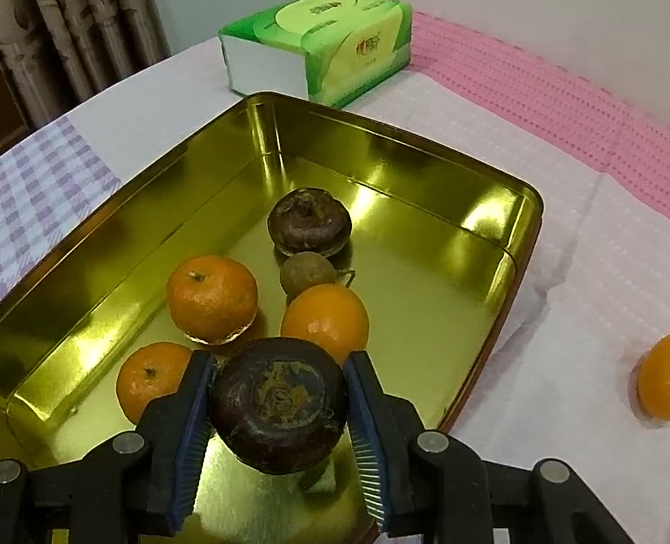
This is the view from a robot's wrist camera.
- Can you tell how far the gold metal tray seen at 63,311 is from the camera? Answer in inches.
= 7.2
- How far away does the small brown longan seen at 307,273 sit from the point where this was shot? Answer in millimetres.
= 189
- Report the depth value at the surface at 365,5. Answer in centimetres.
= 28.8
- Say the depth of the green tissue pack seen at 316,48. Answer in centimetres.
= 25.1
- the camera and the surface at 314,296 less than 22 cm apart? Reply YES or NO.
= YES
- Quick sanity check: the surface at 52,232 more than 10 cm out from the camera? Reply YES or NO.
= YES
